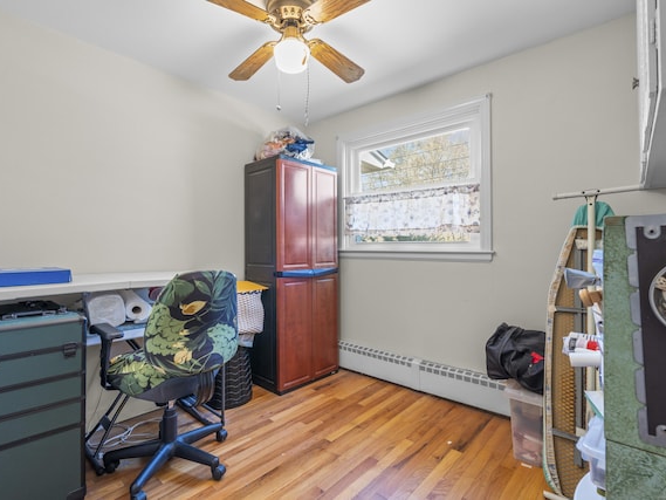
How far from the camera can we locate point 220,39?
2.11 metres

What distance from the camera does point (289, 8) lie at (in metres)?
1.65

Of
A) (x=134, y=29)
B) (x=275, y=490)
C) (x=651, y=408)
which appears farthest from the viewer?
(x=134, y=29)

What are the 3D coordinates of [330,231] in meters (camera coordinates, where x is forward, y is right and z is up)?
(3.16, -0.03, 0.17)

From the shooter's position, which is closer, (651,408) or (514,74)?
(651,408)

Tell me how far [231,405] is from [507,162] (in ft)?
8.36

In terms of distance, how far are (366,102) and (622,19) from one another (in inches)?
67.1

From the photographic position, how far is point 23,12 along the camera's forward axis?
184cm

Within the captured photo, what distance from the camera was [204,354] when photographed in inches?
60.9

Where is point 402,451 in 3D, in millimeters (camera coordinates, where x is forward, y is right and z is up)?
(1969, 383, -1124)

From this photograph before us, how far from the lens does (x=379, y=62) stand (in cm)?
243

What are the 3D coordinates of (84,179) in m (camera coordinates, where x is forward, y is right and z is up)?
(2.11, -1.54, 0.44)

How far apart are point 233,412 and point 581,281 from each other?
2.24 m

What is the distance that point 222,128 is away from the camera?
2869 millimetres

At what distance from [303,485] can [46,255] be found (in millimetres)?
1880

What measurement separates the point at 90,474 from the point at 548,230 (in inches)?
114

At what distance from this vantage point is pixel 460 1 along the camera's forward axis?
72.8 inches

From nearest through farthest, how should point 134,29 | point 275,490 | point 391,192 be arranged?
point 275,490, point 134,29, point 391,192

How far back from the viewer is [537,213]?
229 centimetres

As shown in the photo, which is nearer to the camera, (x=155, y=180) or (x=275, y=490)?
(x=275, y=490)

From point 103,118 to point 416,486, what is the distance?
277cm

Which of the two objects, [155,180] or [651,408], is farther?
[155,180]

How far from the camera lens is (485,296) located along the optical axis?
2495 mm
